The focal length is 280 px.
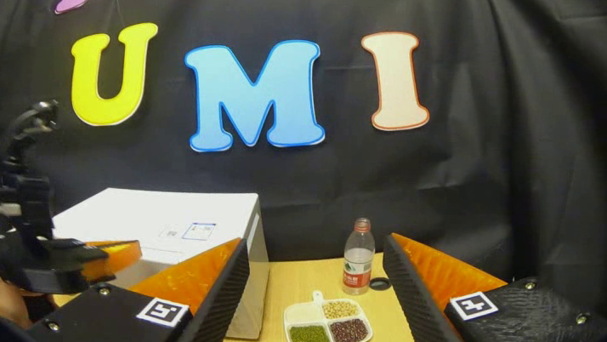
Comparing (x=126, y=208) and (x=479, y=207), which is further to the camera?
(x=479, y=207)

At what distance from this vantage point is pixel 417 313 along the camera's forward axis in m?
0.09

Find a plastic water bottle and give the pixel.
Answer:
(359, 256)

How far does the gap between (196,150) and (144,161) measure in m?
0.16

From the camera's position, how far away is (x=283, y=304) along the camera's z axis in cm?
51.1

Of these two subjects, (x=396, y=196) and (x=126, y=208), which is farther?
(x=396, y=196)

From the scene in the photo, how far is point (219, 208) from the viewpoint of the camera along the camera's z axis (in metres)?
0.52

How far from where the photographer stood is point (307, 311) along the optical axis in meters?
0.48

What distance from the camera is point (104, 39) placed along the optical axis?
53.2cm

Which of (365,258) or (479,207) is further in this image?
(479,207)

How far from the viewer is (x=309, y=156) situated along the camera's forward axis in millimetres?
669

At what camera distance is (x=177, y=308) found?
7.4 centimetres

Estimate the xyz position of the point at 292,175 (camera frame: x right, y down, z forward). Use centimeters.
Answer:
(-2.6, 1.4, 67.6)

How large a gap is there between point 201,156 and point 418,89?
601 millimetres

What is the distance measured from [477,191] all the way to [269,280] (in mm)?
634

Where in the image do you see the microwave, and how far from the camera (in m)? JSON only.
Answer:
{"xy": [172, 224], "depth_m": 0.431}

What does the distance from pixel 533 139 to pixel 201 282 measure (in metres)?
0.82

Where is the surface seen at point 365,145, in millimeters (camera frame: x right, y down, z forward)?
(157, -71, 671)

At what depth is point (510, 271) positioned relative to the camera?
0.64 meters
